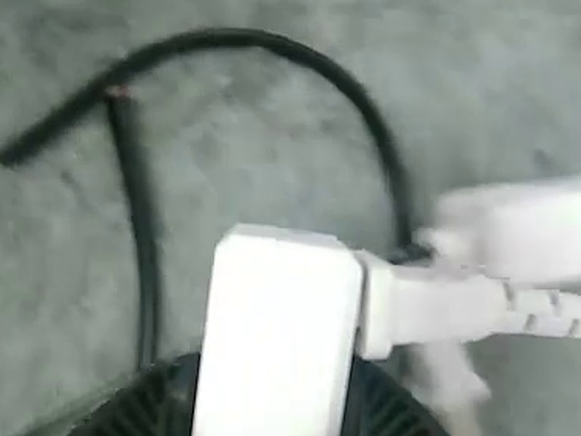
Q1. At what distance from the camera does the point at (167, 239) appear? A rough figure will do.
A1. ~6 in

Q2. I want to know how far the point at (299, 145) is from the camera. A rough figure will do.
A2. ~7 in

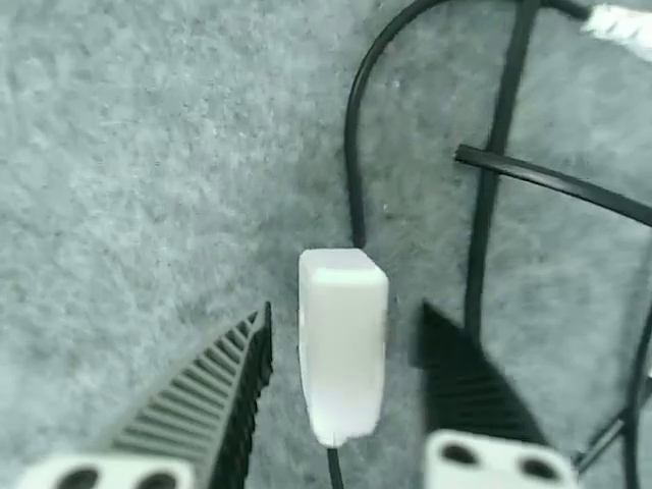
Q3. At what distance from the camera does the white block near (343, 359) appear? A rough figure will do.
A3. ~4 in

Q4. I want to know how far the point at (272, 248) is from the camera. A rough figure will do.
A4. ~6 in

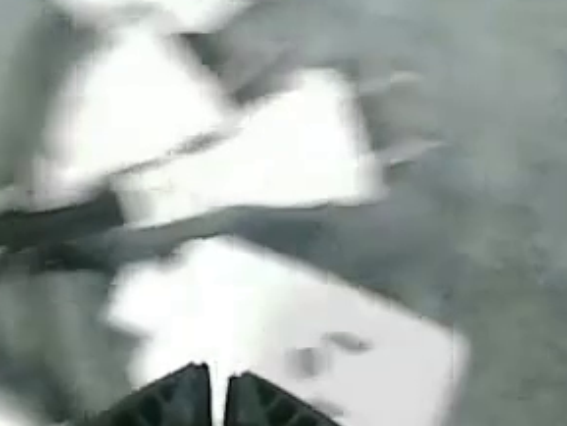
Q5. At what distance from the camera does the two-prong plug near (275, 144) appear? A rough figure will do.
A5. ~6 in

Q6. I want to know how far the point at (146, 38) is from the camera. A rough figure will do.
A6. ~6 in

